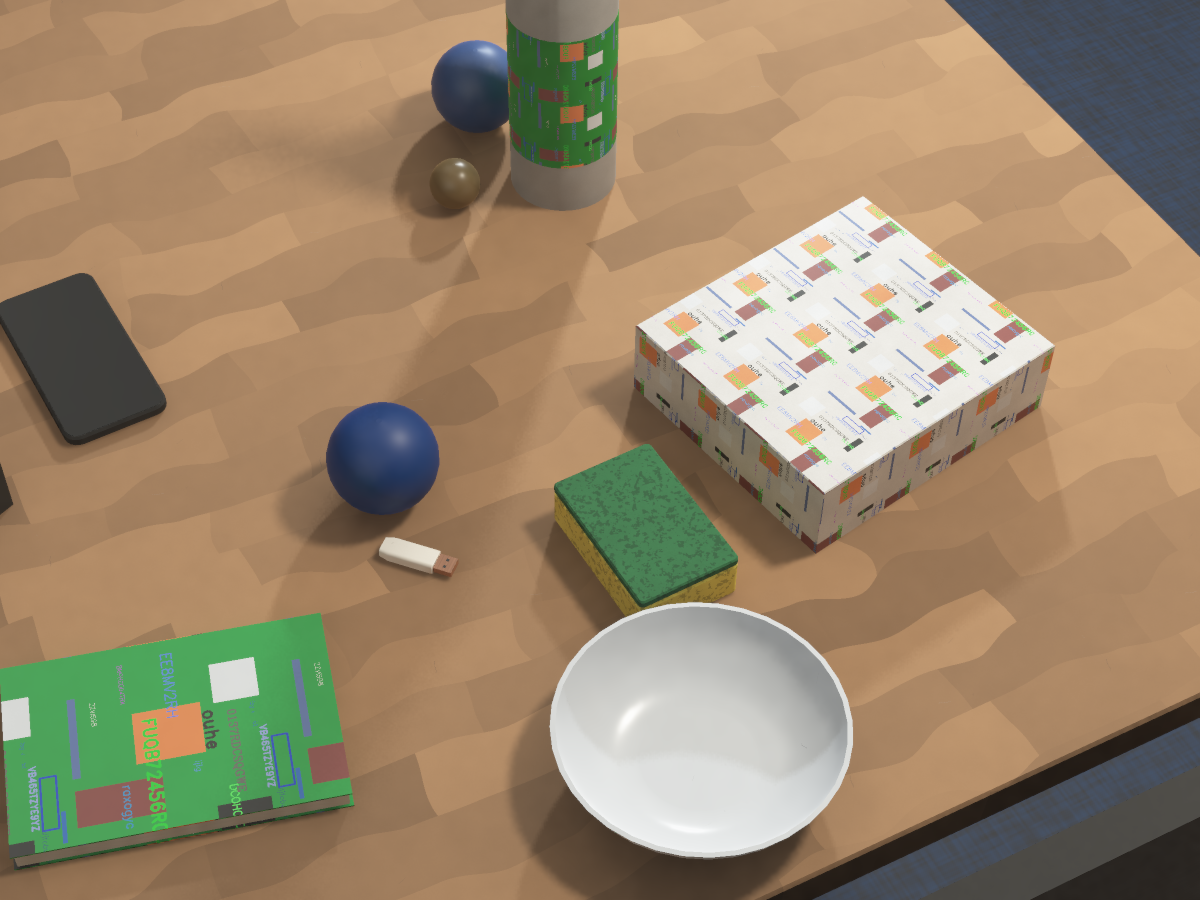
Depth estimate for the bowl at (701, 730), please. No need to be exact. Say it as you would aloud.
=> One hundred twenty-three centimetres.
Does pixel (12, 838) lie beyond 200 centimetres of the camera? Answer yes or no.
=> No.
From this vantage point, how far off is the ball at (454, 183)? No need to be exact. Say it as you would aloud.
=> One hundred forty-nine centimetres.
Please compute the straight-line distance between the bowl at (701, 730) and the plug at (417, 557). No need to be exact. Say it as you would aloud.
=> Twenty-one centimetres.
